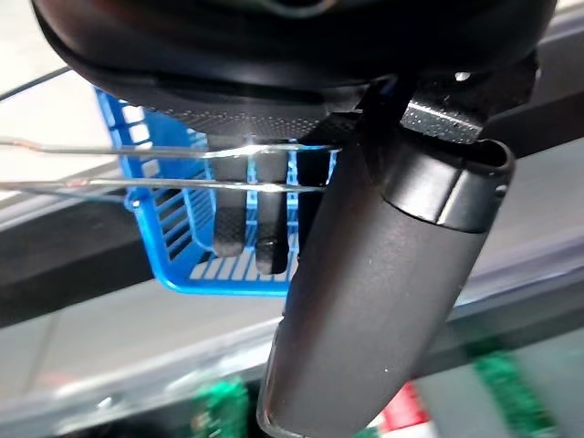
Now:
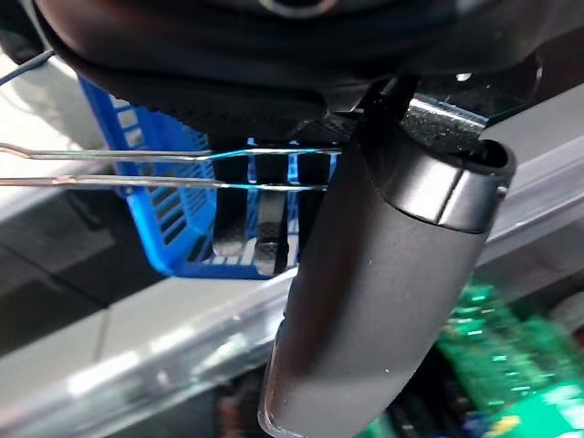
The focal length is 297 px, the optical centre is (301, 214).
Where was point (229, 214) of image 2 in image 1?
moved
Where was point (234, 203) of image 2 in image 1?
moved
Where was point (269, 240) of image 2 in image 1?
moved
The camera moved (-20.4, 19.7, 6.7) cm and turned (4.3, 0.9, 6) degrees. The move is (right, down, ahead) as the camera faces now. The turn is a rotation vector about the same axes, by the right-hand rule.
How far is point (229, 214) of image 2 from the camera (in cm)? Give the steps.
Same point in image 1: it moved, so can't triangulate
Depth by eye ≈ 13.4 cm
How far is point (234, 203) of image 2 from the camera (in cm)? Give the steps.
Same point in image 1: it moved, so can't triangulate
Depth by eye ≈ 13.4 cm
